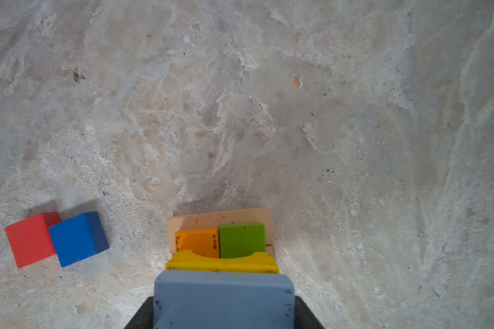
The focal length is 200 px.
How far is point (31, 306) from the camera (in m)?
0.16
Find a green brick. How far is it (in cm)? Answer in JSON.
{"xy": [241, 237], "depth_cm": 13.0}
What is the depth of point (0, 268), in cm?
16.2
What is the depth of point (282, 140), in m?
0.16
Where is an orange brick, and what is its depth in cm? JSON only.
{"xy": [199, 241], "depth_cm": 13.1}
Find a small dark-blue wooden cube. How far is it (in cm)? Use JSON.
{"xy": [77, 235], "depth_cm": 14.7}
